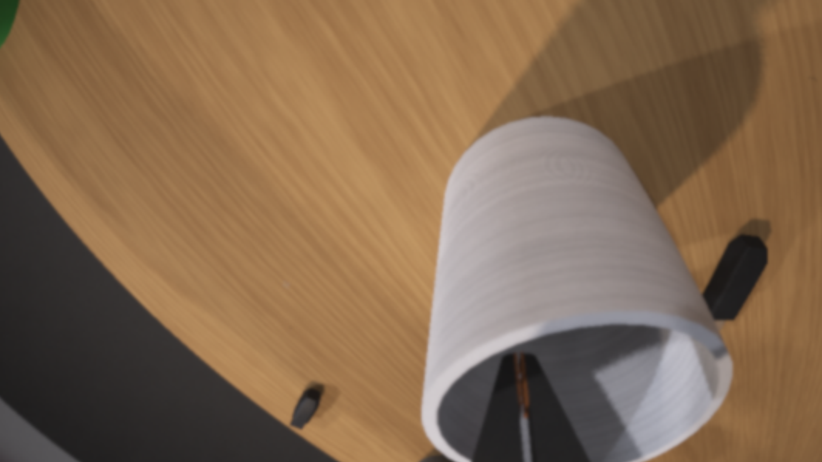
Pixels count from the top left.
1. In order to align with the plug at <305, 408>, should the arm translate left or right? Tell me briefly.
The plug at <305, 408> is positioned to the gripper's left.
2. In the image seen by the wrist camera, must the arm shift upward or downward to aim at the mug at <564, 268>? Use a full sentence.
For pointing at the mug at <564, 268>, the required shift in the wrist image is up.
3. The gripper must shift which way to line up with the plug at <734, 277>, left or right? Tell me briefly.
The plug at <734, 277> is positioned to the gripper's right.
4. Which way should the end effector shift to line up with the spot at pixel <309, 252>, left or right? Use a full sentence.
To line up with the spot at pixel <309, 252>, the gripper must shift left.
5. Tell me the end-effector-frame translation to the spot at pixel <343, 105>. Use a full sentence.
In the tool frame, the spot at pixel <343, 105> is offset from the fingertips by 2.0 inches left, 1.9 inches up and 2.2 inches forward.
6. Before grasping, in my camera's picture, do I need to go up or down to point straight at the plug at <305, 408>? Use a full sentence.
To point straight at the plug at <305, 408>, the robot's hand shifts in its camera picture down.
